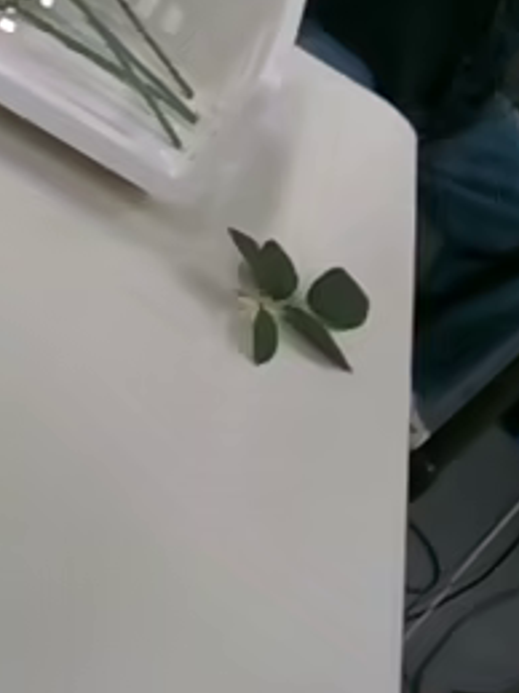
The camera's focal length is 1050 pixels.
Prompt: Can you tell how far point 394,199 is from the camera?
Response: Approximately 93.2cm.

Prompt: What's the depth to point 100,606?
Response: Approximately 47.3cm.

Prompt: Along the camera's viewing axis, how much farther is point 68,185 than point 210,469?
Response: Approximately 10.1cm.

